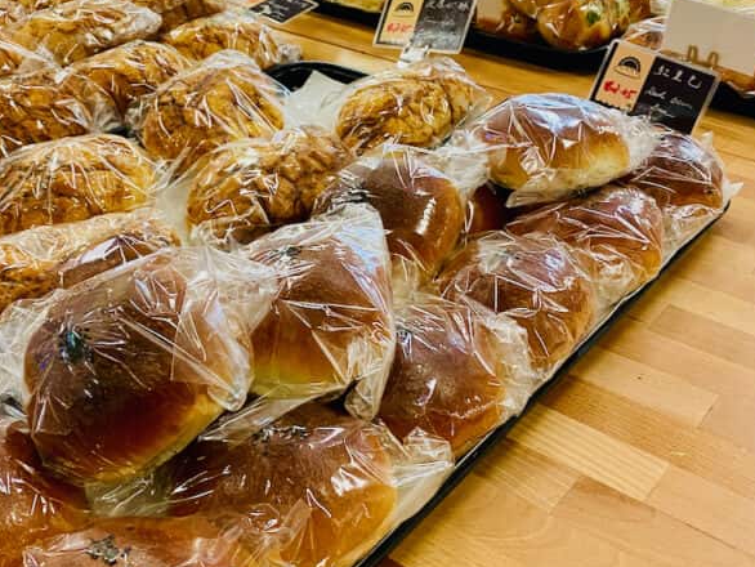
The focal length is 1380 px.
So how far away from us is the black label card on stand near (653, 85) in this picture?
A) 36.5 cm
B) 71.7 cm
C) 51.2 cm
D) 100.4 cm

D) 100.4 cm

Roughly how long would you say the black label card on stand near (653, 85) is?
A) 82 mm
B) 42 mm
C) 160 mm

A) 82 mm

